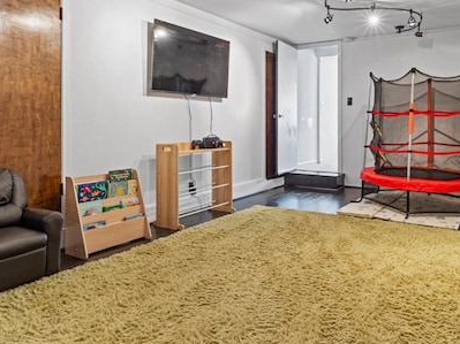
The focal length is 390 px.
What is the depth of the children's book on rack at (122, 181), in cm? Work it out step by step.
Endpoints: (107, 179), (137, 179)
True span ≈ 28.7 cm
Span in the image = 137 - 107 = 30 px
Distance = focal length * true span / span in the image = 390 * 28.7 / 30 = 373.1 cm
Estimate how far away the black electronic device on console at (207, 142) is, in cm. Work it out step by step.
Endpoints: (191, 143), (223, 141)
True span ≈ 38.2 cm
Span in the image = sqrt((223 - 191)^2 + (143 - 141)^2) = 32 px
Distance = focal length * true span / span in the image = 390 * 38.2 / 32 = 465.6 cm
